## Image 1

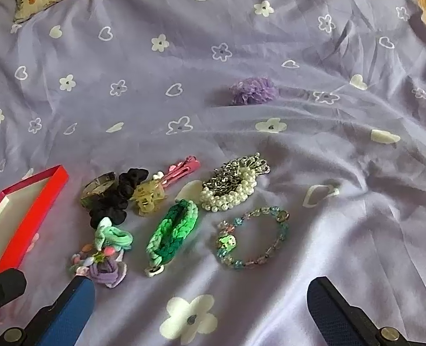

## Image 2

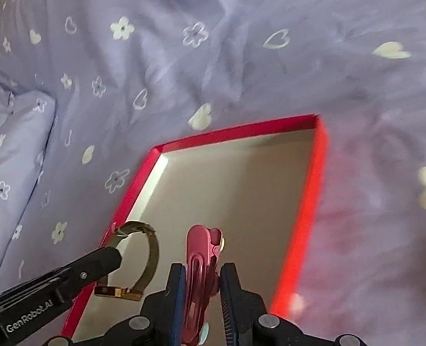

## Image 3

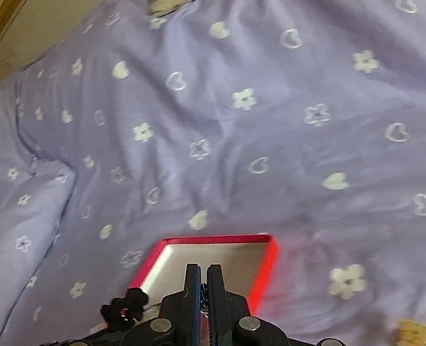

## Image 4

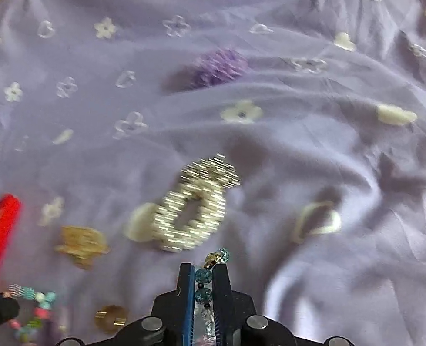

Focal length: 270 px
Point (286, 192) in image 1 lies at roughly 25 cm from the camera.
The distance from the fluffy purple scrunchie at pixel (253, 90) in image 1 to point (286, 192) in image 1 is 21 cm.
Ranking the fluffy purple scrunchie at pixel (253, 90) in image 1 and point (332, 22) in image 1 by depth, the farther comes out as point (332, 22) in image 1.
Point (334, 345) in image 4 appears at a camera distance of 6 cm.
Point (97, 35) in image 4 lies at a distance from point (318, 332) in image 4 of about 56 cm.
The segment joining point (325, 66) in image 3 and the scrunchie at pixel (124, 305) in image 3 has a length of 48 cm.
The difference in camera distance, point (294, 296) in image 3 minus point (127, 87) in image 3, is -29 cm.
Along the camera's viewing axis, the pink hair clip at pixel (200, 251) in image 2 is 12 cm out.
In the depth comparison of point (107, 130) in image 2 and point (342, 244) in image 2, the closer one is point (342, 244) in image 2.
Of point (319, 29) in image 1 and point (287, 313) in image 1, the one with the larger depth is point (319, 29) in image 1.
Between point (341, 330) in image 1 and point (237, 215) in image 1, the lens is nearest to point (341, 330) in image 1.
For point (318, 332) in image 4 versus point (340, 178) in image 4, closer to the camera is point (318, 332) in image 4.
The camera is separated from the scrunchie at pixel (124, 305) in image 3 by 23 cm.
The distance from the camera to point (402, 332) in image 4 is 9 cm.
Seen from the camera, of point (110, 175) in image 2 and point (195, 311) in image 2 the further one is point (110, 175) in image 2.
